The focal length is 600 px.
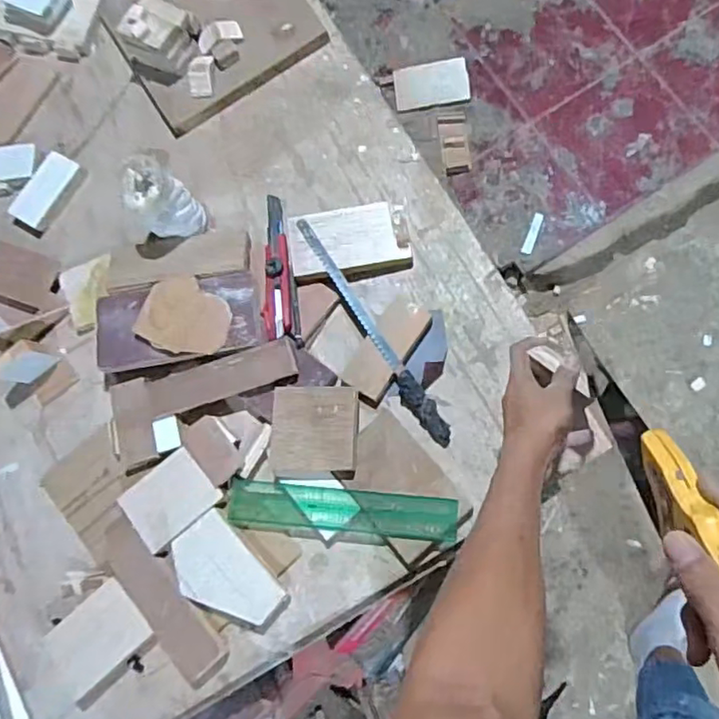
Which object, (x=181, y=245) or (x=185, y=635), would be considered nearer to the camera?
(x=185, y=635)

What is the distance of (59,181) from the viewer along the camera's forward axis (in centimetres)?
83.5

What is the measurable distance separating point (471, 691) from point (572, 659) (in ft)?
3.465

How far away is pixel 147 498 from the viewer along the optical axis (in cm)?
70.9

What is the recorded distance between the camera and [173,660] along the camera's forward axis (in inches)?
26.62

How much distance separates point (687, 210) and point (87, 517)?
131.4cm

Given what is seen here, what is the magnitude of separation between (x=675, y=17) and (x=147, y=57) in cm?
118.1

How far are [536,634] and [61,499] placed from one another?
58.1cm

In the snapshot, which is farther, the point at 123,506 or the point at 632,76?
the point at 632,76

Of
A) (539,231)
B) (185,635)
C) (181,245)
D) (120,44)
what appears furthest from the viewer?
(539,231)

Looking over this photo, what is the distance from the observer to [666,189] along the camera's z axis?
4.131 feet

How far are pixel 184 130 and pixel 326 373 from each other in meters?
0.389

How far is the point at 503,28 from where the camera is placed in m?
1.404

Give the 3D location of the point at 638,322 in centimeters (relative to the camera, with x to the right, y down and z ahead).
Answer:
(64.9, -8.3, 130.9)

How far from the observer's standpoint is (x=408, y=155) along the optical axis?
0.766 m

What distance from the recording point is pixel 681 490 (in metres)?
0.347

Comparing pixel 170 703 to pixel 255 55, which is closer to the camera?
pixel 170 703

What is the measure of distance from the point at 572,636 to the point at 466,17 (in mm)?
1440

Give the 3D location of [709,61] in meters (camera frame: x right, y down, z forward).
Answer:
(0.796, -0.672, 1.270)

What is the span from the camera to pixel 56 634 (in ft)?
2.297

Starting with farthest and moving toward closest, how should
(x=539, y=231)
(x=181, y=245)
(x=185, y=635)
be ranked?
(x=539, y=231)
(x=181, y=245)
(x=185, y=635)

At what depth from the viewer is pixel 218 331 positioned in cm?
71.5

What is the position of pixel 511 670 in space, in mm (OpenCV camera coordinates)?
(95, 191, 355)
